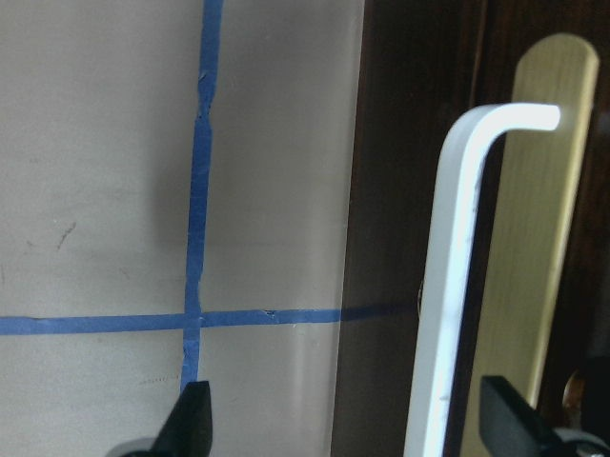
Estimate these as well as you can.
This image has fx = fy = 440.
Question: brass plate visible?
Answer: Yes

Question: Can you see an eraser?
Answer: No

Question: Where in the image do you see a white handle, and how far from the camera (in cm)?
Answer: <457, 287>, 13.8 cm

